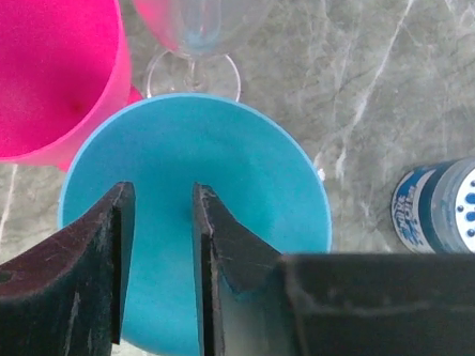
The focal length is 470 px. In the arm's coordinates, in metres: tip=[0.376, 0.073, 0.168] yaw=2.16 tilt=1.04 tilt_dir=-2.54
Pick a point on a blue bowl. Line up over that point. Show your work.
Blue bowl: at (186, 139)
Going straight down, the gripper lands at: (165, 198)
Error right in the image: about 0.007 m
Error up in the image: about 0.019 m
Image right, in the arm's axes = (cos(yaw), sin(yaw)) = (cos(2.16), sin(2.16)) = (-0.556, 0.831)
Image up, in the arm's axes = (-sin(yaw), cos(yaw)) = (-0.831, -0.556)
Move = error right * image right + error up * image up = 0.007 * (-0.556, 0.831) + 0.019 * (-0.831, -0.556) = (-0.020, -0.005) m
Goal = tip + move = (0.376, 0.073) + (-0.020, -0.005) = (0.356, 0.068) m
Distance to move = sqrt((-0.020)^2 + (-0.005)^2) = 0.021 m
Already lined up (within 0.02 m)? 0.021 >= 0.02, so no
